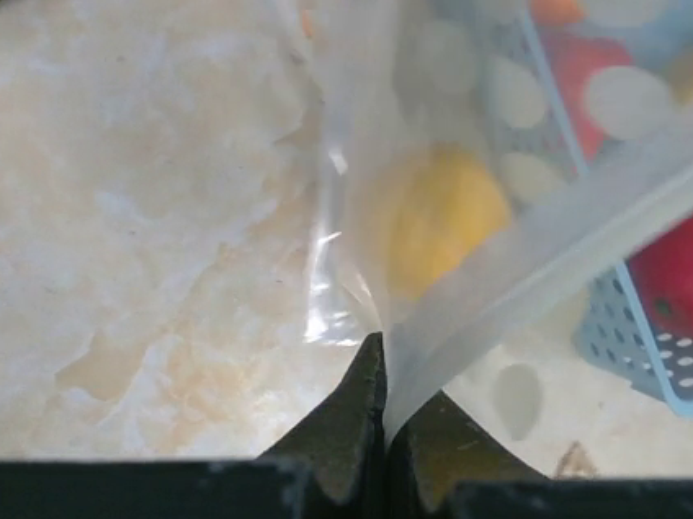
Q: Let me know how far beyond the surface at <406, 390> the surface at <267, 405> sits along the viewing direction. Report lengths in centimeters. Use a full sentence.
A: The depth gap between the surface at <406, 390> and the farther surface at <267, 405> is 21.3 cm.
Q: Camera distance of the surface at <249, 106>, in centimeters? Use a full sentence.
A: Measured from the camera, the surface at <249, 106> is 31.8 cm away.
Q: From this vantage point, how far off is the surface at <296, 257>, in centimeters? Use a full sentence.
A: The depth of the surface at <296, 257> is 32.7 cm.
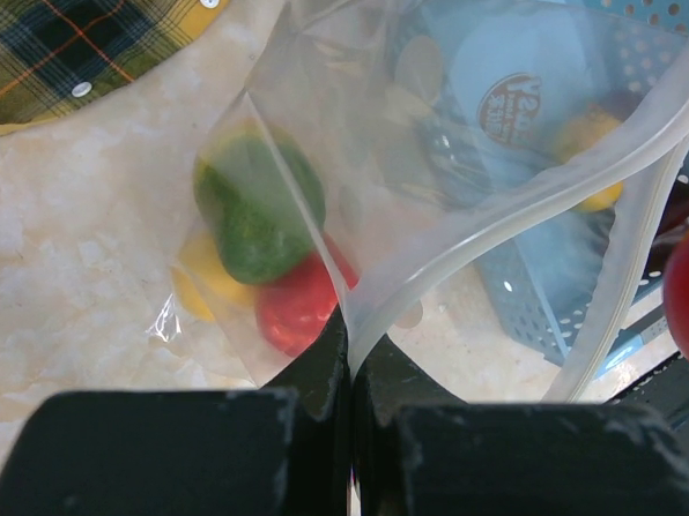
Q: Let me know how far beyond the surface at <177, 80> the surface at <491, 350> sits along the viewing direction. Report lengths in centimeters. Use a full sentence.
A: The depth gap between the surface at <177, 80> and the farther surface at <491, 350> is 7.7 cm.
Q: Camera distance of the surface at <376, 34>, in centimeters? Use a full sentence.
A: Measured from the camera, the surface at <376, 34> is 34.2 cm away.
Q: From this vantage point, how far off is the surface at <69, 114>, in centimeters? Use a full sentence.
A: The depth of the surface at <69, 114> is 29.0 cm.
